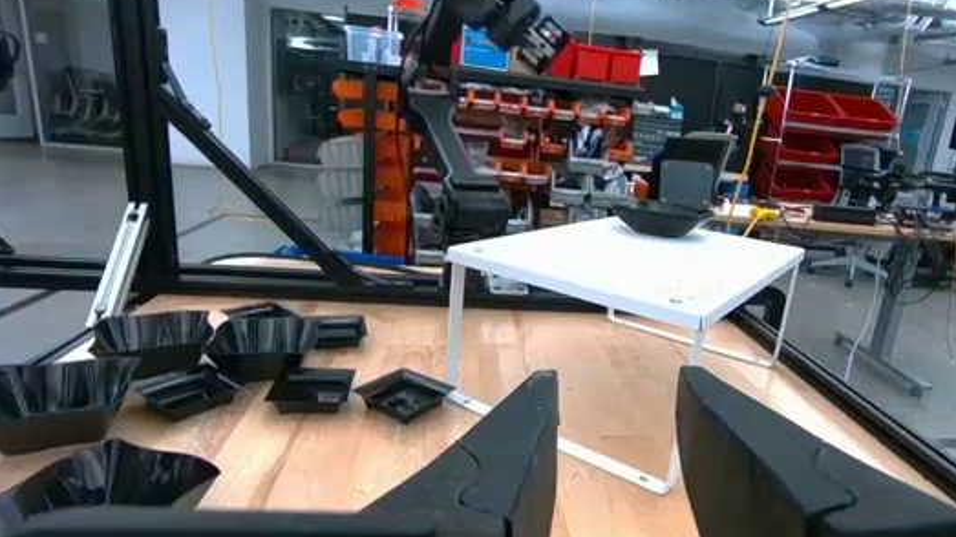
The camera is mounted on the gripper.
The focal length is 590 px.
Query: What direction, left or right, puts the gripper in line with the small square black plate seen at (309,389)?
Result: left
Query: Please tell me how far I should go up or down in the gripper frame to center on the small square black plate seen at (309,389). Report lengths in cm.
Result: down: 19.2
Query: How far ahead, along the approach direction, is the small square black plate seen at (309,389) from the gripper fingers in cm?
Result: 32.6
